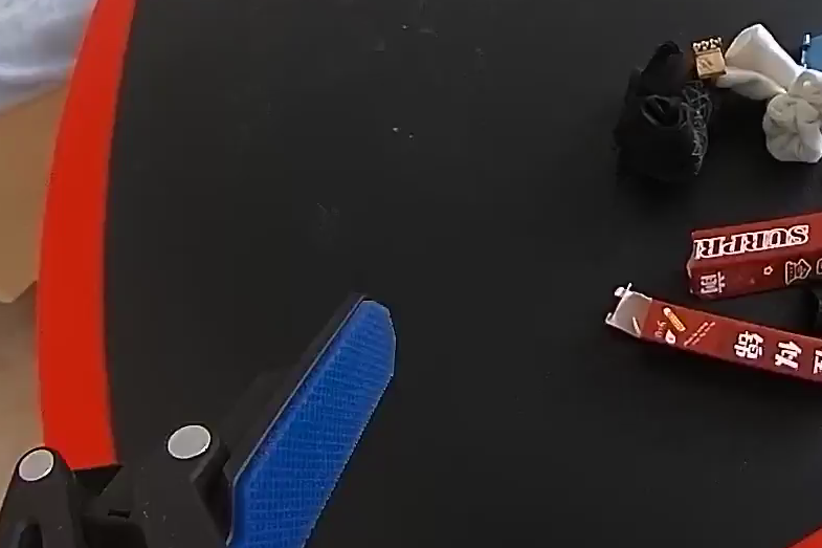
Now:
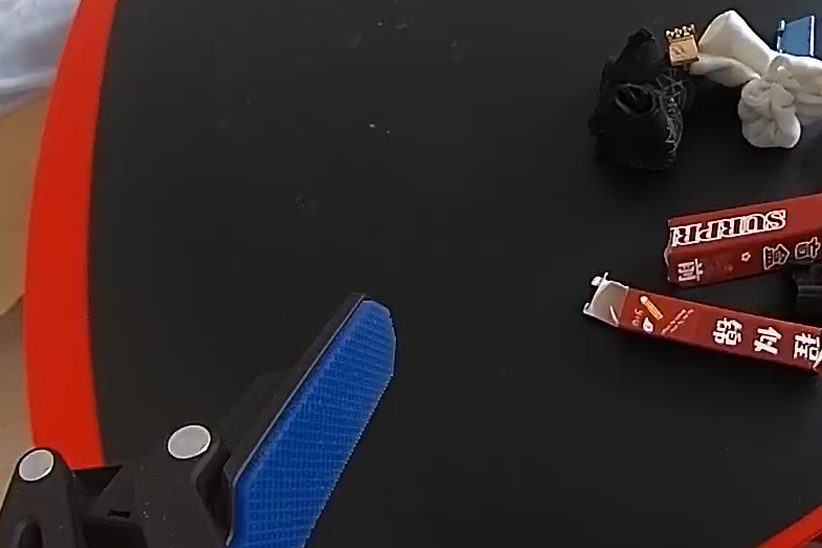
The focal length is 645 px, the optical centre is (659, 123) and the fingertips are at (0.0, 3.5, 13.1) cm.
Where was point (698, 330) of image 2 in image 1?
[720, 343]
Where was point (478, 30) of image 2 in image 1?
[502, 37]
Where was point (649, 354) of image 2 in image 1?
[669, 366]
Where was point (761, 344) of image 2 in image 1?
[782, 358]
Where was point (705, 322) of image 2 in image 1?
[726, 335]
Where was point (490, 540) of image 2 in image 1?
out of view
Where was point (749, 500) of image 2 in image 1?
[766, 514]
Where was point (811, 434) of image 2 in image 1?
out of view
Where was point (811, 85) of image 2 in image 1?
out of view
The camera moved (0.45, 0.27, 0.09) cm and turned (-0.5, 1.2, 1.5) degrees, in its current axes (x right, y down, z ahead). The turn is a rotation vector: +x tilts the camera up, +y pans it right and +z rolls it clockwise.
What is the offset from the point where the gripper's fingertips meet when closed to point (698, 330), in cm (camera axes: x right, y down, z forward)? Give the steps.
Match in image 1: (720, 343)
Lens distortion: too large to triangulate
Depth by eye ≈ 21.2 cm
Right of the camera ≈ 1.4 cm
Down from the camera ≈ 7.1 cm
Offset = (right, down, depth) − fingertips = (1.4, 7.1, 21.2) − (0.0, 3.5, 13.1) = (1.4, 3.6, 8.1) cm
Between the fingers? no
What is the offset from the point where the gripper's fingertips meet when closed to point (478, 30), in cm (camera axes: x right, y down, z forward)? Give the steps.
Match in image 1: (502, 37)
Lens distortion: small
With the camera's turn undone = (502, 37) rotated by (0.5, -1.2, -1.5) degrees = (485, 35)
Parallax in x = 485 − 478 = 7 px, too small to triangulate
Depth by eye ≈ 32.1 cm
Right of the camera ≈ -9.3 cm
Down from the camera ≈ -4.8 cm
Offset = (right, down, depth) − fingertips = (-9.3, -4.8, 32.1) − (0.0, 3.5, 13.1) = (-9.3, -8.3, 19.0) cm
Between the fingers? no
